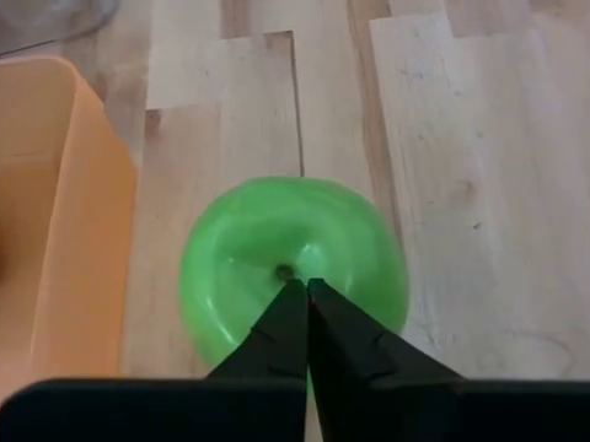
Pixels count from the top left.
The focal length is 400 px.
<question>In the picture from the camera on the wrist, what's the up/down difference between the green apple near (289, 227) and the gripper's direction line, in cm?</question>
<answer>up by 1.3</answer>
<question>Shift needed to aim at the orange tray near (3, 118), excluding any forward motion, in cm?</question>
<answer>left by 14.2; up by 3.8</answer>
<question>Find the left/right offset of the green apple near (289, 227) relative to the tips of the gripper. [cm]</question>
<answer>left by 0.4</answer>
<question>How far is it, along the gripper's heading, from the fingertips to the green apple near (289, 227), in cm? Just the number.</question>
<answer>1.7</answer>
